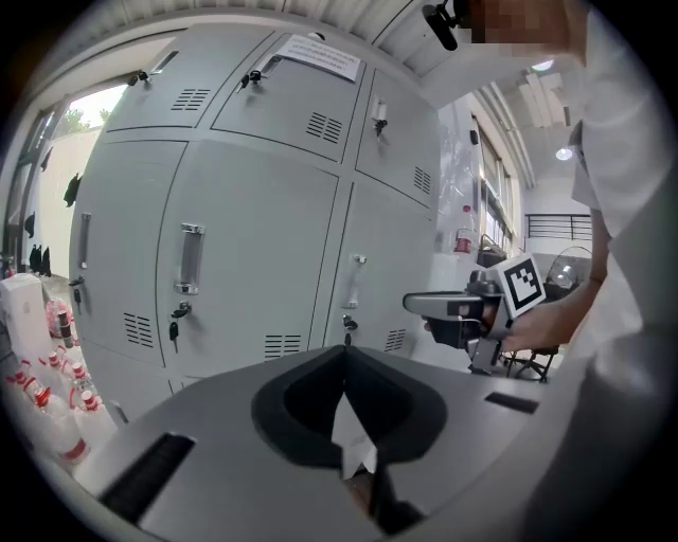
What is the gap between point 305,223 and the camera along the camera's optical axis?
0.895 ft

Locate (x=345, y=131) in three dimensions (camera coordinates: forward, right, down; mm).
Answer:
(279, 9, -298)

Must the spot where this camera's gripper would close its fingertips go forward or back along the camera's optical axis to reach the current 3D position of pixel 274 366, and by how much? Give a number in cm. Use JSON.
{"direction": "back", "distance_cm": 4.4}

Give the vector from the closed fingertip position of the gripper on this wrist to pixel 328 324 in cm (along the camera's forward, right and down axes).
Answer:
(20.7, -3.4, 5.9)

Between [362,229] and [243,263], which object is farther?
[362,229]

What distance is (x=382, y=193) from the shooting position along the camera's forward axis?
1.097 feet

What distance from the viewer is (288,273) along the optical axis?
10.62 inches

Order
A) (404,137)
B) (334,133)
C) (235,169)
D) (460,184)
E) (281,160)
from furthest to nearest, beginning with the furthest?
(460,184), (404,137), (334,133), (281,160), (235,169)

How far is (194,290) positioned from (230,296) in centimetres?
6.1

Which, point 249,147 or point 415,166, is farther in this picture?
point 415,166

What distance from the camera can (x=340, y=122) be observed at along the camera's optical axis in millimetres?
271

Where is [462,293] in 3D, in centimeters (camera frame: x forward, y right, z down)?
(20.0, 17.7, 3.5)

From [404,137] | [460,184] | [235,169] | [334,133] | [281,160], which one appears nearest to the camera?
[235,169]

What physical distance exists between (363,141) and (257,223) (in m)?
0.291

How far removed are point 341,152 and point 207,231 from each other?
0.946 feet

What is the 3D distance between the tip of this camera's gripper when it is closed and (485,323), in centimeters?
19.0

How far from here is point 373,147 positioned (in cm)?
31.0

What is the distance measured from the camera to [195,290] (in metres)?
0.202

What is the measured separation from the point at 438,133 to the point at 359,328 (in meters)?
0.680

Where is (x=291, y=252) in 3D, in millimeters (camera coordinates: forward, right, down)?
(268, -86, -30)

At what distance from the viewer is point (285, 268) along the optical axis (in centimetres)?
26.6

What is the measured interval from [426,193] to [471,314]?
363 millimetres

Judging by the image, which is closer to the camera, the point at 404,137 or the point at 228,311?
the point at 228,311

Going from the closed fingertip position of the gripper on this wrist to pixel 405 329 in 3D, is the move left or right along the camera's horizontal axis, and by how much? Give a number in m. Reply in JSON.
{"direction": "right", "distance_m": 0.174}

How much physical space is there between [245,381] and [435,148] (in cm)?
66.1

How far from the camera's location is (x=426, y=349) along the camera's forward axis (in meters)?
0.470

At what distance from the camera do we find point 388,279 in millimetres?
370
